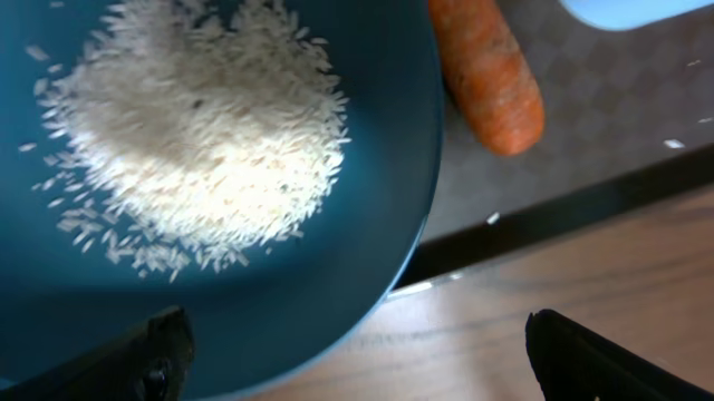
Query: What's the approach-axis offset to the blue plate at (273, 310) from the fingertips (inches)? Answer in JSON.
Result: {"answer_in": 2.0}
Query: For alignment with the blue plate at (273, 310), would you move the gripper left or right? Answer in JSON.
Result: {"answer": "left"}
